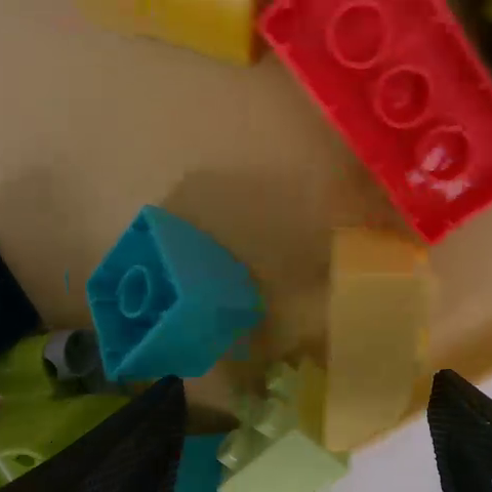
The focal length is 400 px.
**Question:** Give me the fingertip distance to the yellow block located at (375,332). Give it in centimeters. Spell it out.
**Answer:** two centimetres

